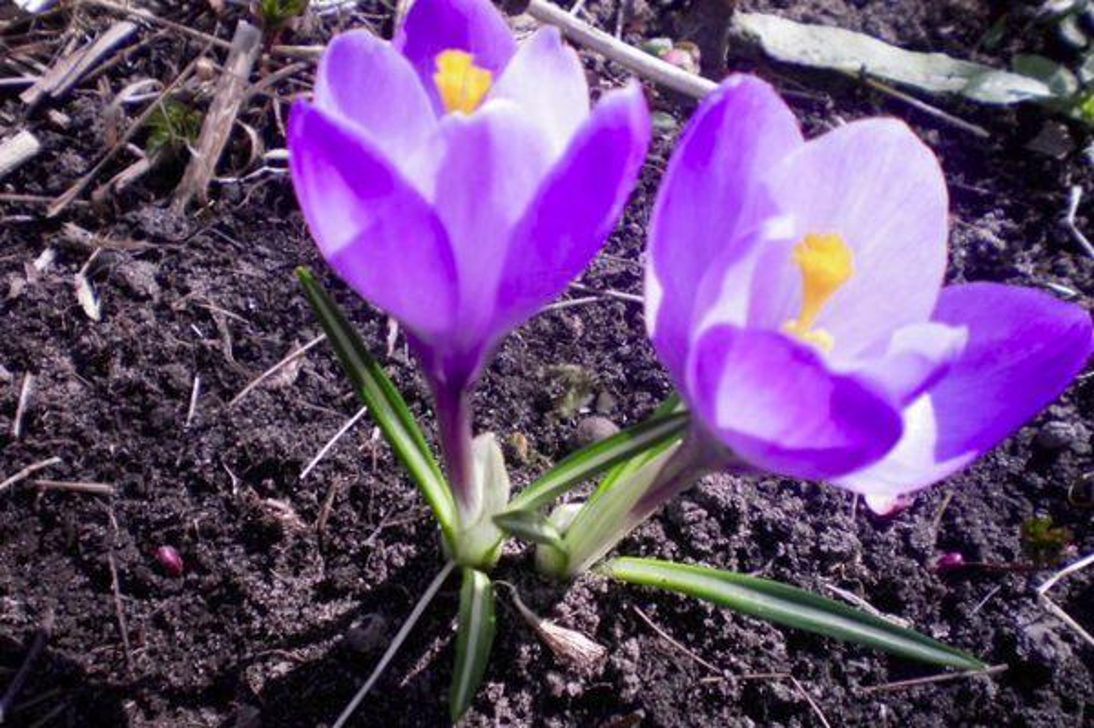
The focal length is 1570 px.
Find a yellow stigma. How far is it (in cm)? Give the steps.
Location: (819, 283)
Opposite edges: (808, 342), (828, 234)
Apparent span = √((828 - 808)² + (342 - 234)²) = 110 px
Real span ≈ 1.4 cm
Distance from the camera = focal length · real span / apparent span = 1570 · 1.4 / 110 = 20.0 cm
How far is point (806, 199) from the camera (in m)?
0.213
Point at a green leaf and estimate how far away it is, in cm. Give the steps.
Location: (788, 608)
Opposite edges: (606, 564), (985, 666)
Apparent span = √((985 - 606)² + (666 - 564)²) = 392 px
Real span ≈ 6.2 cm
Distance from the camera = focal length · real span / apparent span = 1570 · 6.2 / 392 = 24.8 cm
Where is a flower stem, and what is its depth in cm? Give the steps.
Location: (635, 502)
Opposite edges: (553, 566), (710, 444)
Apparent span = √((710 - 553)² + (566 - 444)²) = 199 px
Real span ≈ 3.2 cm
Distance from the camera = focal length · real span / apparent span = 1570 · 3.2 / 199 = 25.2 cm
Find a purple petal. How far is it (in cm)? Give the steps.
Location: (712, 203)
Opposite edges: (657, 349), (759, 83)
Apparent span = √((759 - 657)² + (349 - 83)²) = 285 px
Real span ≈ 3.8 cm
Distance from the camera = focal length · real span / apparent span = 1570 · 3.8 / 285 = 20.9 cm
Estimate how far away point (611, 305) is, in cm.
33.9
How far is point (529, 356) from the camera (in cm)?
32.6
